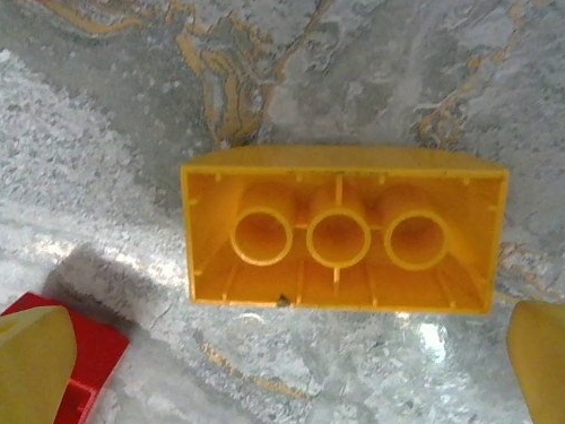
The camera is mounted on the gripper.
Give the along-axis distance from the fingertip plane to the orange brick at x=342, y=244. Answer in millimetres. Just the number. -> 10
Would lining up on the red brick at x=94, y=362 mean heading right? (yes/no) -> No.
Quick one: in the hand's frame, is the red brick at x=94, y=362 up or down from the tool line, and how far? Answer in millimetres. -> down: 23
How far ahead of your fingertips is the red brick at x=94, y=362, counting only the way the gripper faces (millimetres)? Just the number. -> 10
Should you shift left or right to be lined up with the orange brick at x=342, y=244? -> right
